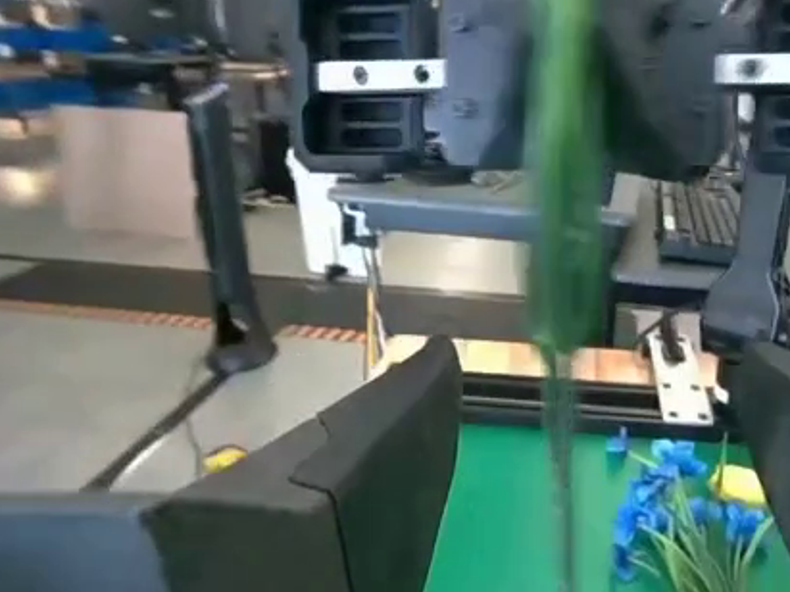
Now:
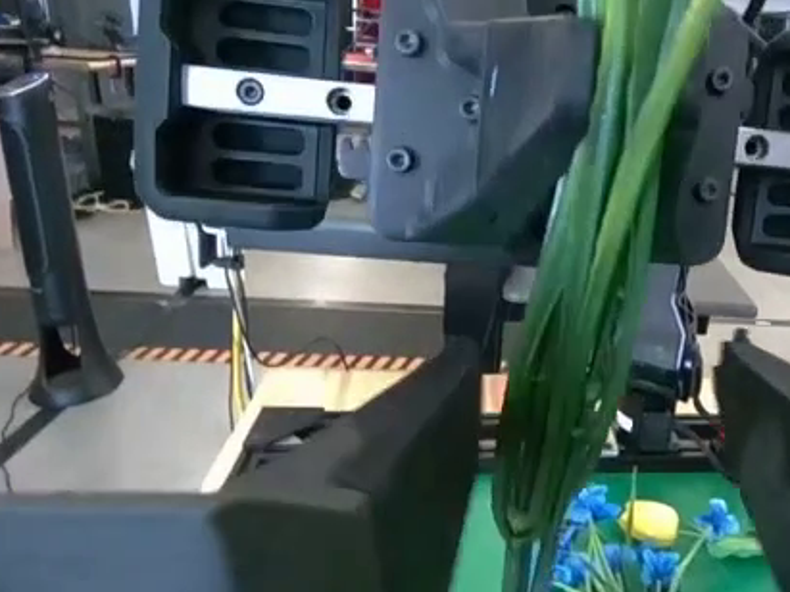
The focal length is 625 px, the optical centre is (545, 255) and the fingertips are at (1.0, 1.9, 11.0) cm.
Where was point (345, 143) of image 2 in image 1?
[428, 105]
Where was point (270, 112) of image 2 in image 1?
[375, 89]
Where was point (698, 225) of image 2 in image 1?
[696, 136]
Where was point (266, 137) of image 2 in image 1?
[376, 110]
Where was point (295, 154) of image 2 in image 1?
[396, 120]
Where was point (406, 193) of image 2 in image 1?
[468, 132]
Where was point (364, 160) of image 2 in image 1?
[439, 114]
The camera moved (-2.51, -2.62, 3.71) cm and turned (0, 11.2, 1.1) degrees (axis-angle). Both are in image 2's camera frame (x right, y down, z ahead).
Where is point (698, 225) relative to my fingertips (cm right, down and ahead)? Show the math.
In image 1: (696, 136)
Lens distortion: small
With the camera's turn undone = (696, 136) rotated by (0, -11.2, -1.1) degrees = (569, 138)
Disparity in x = 569 - 698 = -129 px
Pixels from centre = 569 - 545 = 24 px
Depth = (focal length · move right - pixels from centre · move ahead) / disparity = (625 · (-2.51) - 24 · 3.71) / (-129) = (-1568.75 - 89.04) / (-129) = -1657.79 / (-129) = 12.9 cm
Right of the camera = (x - centre x) · depth / focal length = (698 - 545) · 12.9 / 625 = 3.2 cm
Down from the camera = (y - centre y) · depth / focal length = (225 - 255) · 12.9 / 625 = -0.6 cm
From the fingertips = (right, down, depth) - fingertips = (3.2, -0.6, 12.9) - (1.0, 1.9, 11.0) = (2.2, -2.5, 1.9) cm
If I closed now, would that point be between the fingertips? no
